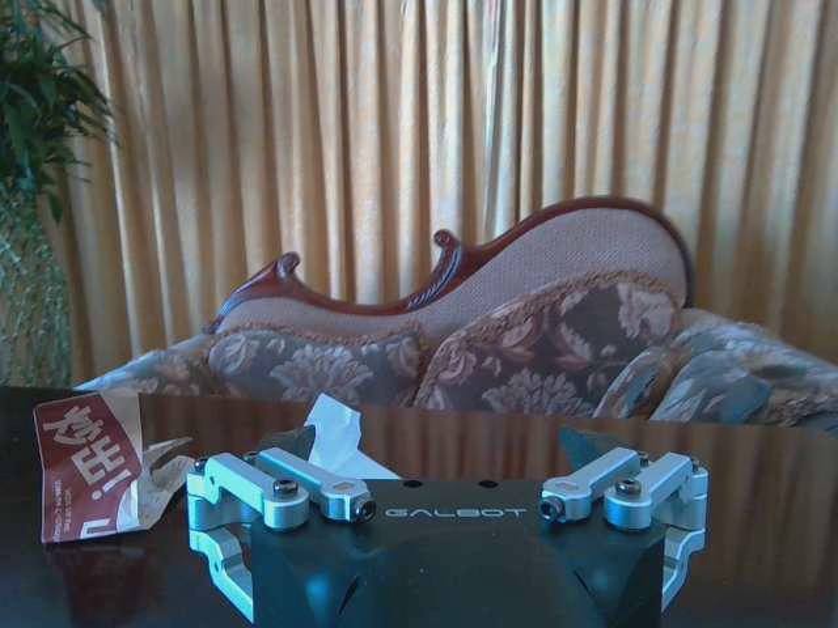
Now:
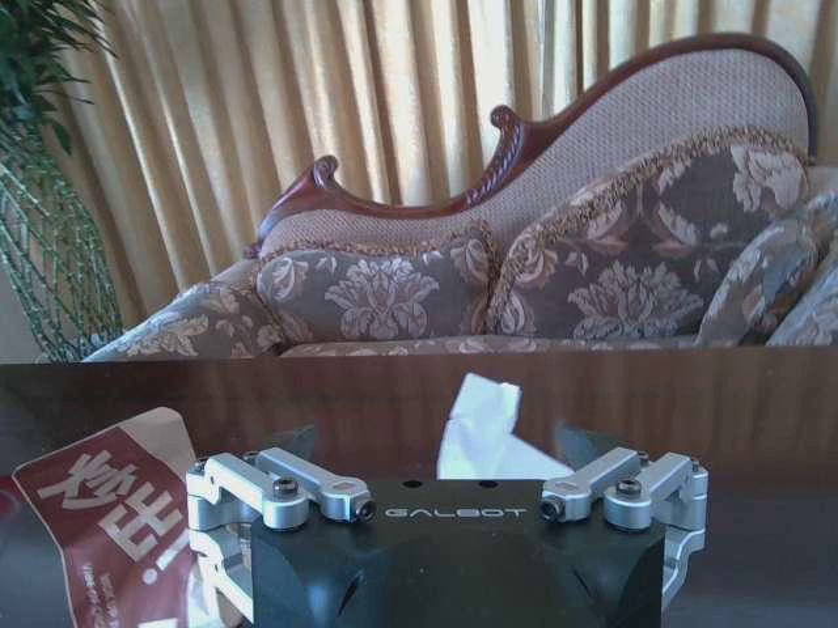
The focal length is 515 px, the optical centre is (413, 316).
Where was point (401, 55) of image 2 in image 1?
[369, 178]
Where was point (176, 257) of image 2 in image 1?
[137, 326]
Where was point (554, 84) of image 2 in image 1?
[495, 217]
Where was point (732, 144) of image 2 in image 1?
[619, 282]
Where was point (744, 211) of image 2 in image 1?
[627, 336]
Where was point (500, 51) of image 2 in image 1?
[452, 186]
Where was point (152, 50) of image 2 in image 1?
[153, 145]
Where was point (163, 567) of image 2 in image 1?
[106, 490]
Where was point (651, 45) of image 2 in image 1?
[575, 196]
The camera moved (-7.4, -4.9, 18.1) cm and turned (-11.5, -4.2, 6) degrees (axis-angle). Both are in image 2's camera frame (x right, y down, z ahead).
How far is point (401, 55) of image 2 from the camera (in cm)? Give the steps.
Match in image 1: (369, 178)
Lens distortion: small
Corrected for the turn = (369, 178) rotated by (11.5, 4.2, -6) degrees = (384, 64)
Shift in x = 384 - 401 = -17 px
Pixels from centre = 384 - 413 = -29 px
Depth = (focal length * move right - pixels from centre * move ahead) / shift = (515 * (-7.4) - (-29) * 18.1) / (-17) = (-3811 - (-524.9)) / (-17) = -3286.1 / (-17) = 193.3 cm
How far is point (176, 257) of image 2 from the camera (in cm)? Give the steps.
Match in image 1: (137, 326)
Lens distortion: small
Corrected for the turn = (137, 326) rotated by (11.5, 4.2, -6) degrees = (178, 250)
Shift in y = 250 - 257 = -7 px, too small to triangulate
Depth by eye ~ 244.0 cm
